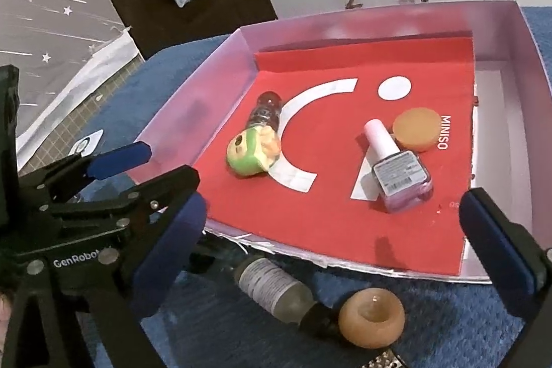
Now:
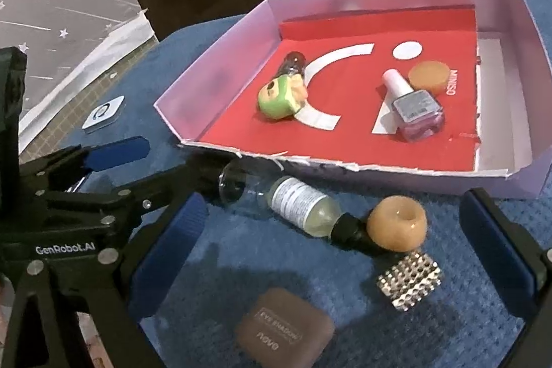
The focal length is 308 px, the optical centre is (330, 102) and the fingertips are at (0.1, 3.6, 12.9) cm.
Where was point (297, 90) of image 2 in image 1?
[267, 146]
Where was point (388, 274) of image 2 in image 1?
out of view
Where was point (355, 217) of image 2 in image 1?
[327, 307]
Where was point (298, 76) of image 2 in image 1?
[269, 127]
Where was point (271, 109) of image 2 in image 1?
[240, 168]
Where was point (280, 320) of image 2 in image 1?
out of view
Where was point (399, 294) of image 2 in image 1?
out of view
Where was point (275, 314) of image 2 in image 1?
out of view
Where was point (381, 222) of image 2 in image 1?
[352, 319]
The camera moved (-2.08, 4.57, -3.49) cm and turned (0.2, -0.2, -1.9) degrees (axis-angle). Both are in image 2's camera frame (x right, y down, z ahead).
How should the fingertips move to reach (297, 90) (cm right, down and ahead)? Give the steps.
Match in image 1: (267, 146)
Lens distortion: small
Corrected for the turn = (267, 146) rotated by (-0.2, 0.2, 1.9) degrees = (267, 145)
Parallax in y = 145 - 90 = 55 px
Pixels from centre = 145 - 102 = 43 px
Depth = (focal length · move down - pixels from centre · move ahead) / parallax = (308 · 4.57 - 43 · (-3.49)) / 55 = (1407.56 - (-150.07)) / 55 = 1557.63 / 55 = 28.3 cm
Right of the camera = (x - centre x) · depth / focal length = (297 - 330) · 28.3 / 308 = -3.0 cm
Down from the camera = (y - centre y) · depth / focal length = (90 - 102) · 28.3 / 308 = -1.1 cm
From the fingertips = (right, down, depth) - fingertips = (-3.0, -1.1, 28.3) - (0.1, 3.6, 12.9) = (-3.1, -4.7, 15.4) cm
Would closing now pinch that exact spot? no
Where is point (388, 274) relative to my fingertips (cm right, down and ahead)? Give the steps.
Match in image 1: out of view, so can't triangulate
Depth by eye ≈ 14.1 cm
Right of the camera ≈ 3.0 cm
Down from the camera ≈ 9.0 cm
From the fingertips = (right, down, depth) - fingertips = (3.0, 9.0, 14.1) - (0.1, 3.6, 12.9) = (2.9, 5.4, 1.2) cm
Would closing now pinch that exact spot? no
